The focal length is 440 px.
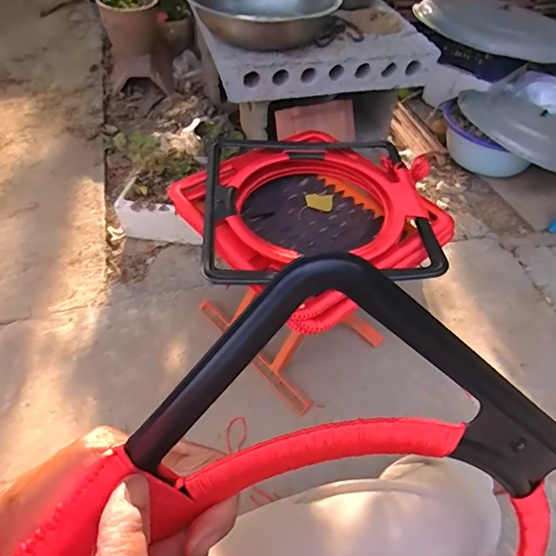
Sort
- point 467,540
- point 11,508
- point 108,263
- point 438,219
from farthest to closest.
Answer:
1. point 108,263
2. point 438,219
3. point 467,540
4. point 11,508

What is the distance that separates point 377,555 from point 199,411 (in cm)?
24.2

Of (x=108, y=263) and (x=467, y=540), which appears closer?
(x=467, y=540)

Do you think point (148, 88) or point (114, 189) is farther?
point (148, 88)

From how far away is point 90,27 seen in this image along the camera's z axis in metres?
1.882

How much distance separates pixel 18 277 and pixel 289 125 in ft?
2.330

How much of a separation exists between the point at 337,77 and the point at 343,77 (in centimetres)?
1.4

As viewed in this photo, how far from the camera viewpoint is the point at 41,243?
1087 mm

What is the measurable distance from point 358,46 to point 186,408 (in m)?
0.956

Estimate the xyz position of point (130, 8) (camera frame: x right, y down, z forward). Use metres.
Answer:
(-0.511, -0.938, 1.514)

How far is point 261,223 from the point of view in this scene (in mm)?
686

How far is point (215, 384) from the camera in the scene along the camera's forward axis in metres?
0.178

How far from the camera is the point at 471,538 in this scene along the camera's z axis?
340 mm

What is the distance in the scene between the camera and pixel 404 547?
33.4cm

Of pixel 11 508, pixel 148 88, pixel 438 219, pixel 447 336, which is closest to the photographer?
pixel 447 336

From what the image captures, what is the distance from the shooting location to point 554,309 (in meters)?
1.002

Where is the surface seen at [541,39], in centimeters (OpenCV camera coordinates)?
(84.0, -76.0, 133.5)

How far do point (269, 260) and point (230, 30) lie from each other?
21.01 inches

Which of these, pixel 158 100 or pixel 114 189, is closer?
pixel 114 189

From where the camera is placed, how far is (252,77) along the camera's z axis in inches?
34.48

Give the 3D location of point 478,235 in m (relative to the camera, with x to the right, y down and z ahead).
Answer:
(0.549, -0.117, 1.169)

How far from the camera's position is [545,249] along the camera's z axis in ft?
3.762

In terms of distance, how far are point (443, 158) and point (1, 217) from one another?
1.307m
